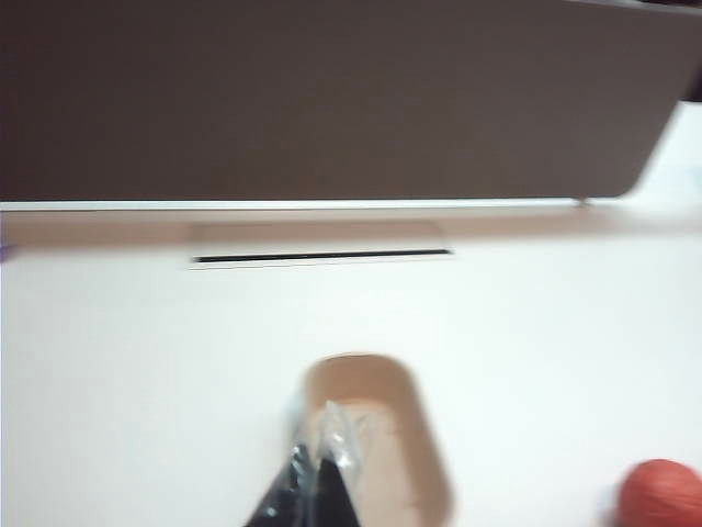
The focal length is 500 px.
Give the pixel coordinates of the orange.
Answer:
[660, 492]

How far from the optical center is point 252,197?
793 millimetres

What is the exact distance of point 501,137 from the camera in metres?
0.801

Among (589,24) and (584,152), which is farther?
(584,152)

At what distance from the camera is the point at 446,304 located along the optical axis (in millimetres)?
688

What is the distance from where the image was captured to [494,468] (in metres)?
0.476

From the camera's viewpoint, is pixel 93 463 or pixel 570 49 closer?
pixel 93 463

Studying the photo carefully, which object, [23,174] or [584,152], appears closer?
[23,174]

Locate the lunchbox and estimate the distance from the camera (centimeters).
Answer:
[375, 422], 50.3 centimeters

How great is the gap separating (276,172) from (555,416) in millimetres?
513

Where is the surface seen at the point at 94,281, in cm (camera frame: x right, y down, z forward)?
(-34.7, 2.2, 65.5)

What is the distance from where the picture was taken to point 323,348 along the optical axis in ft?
1.934

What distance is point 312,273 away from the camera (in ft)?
2.359

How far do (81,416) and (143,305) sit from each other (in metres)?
0.174

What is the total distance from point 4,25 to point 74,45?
0.079 m

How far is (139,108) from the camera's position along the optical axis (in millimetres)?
681

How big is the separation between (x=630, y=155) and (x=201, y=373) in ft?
2.565

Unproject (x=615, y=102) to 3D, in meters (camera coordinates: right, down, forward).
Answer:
(0.407, -0.258, 0.797)

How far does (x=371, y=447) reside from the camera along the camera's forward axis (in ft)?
1.567
